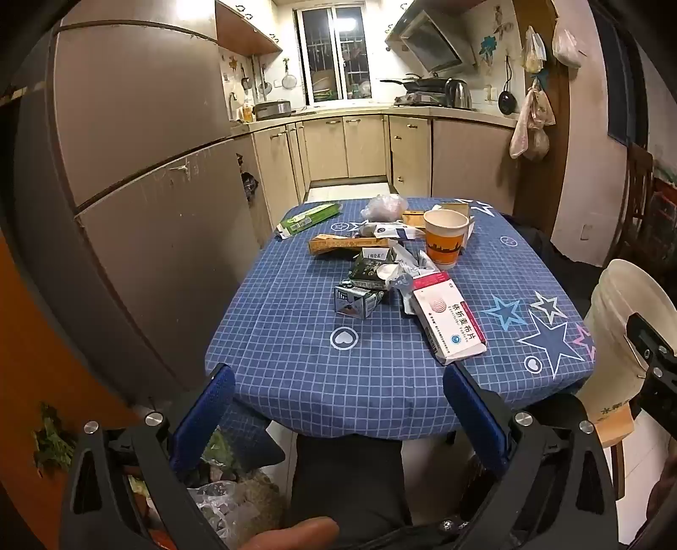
Q: How far is the spot at (202, 282) from me, looking through this camera? Use a full sentence.
A: From the lens, the spot at (202, 282) is about 552 mm away.
Q: Answer this for the image: the spot at (364, 168) closer to the camera than the spot at (503, 207)? Answer yes or no.
A: No
Q: How far back from the lens is the spot at (298, 109)? Use a full sentence.
A: From the lens, the spot at (298, 109) is about 2365 mm away.
Q: How much distance separates the camera from the spot at (317, 402)? Use a full sentence.
A: From the viewpoint of this photo, the spot at (317, 402) is 263 mm away.
Q: i need the depth for the spot at (368, 309)
Use a full sentence.
A: The camera sees the spot at (368, 309) at a depth of 340 mm.
Q: What's the distance to the spot at (369, 468) from the camera position? Use a full sentence.
A: The range from the camera to the spot at (369, 468) is 263 mm.
Q: Estimate the real-world distance between the spot at (368, 309) and the spot at (298, 109). Use a full sentence.
A: As the crow flies, the spot at (368, 309) to the spot at (298, 109) is 2884 mm.
